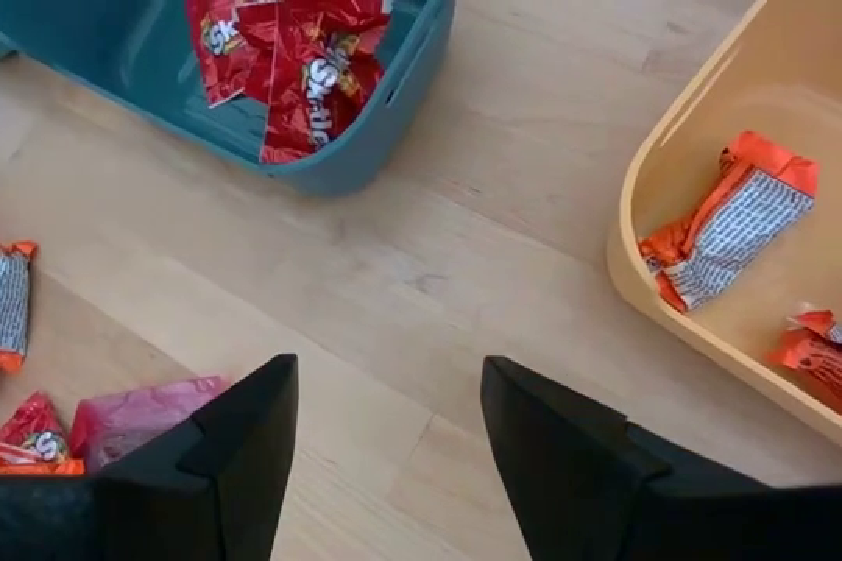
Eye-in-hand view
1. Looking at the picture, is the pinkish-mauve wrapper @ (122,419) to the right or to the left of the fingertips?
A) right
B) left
B)
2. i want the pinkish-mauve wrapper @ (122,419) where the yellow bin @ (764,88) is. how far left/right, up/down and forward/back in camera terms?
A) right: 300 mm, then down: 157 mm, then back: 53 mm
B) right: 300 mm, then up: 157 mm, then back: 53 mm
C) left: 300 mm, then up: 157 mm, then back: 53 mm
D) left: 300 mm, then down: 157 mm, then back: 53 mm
B)
